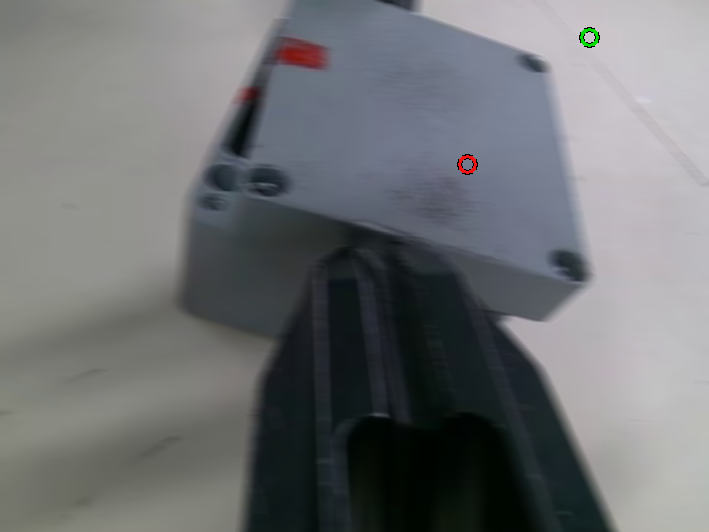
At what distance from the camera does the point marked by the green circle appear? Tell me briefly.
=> Maybe 11 inches.
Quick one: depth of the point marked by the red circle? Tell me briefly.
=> About 5 inches.
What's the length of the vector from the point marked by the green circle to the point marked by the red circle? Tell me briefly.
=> Roughly 9 inches in a straight line.
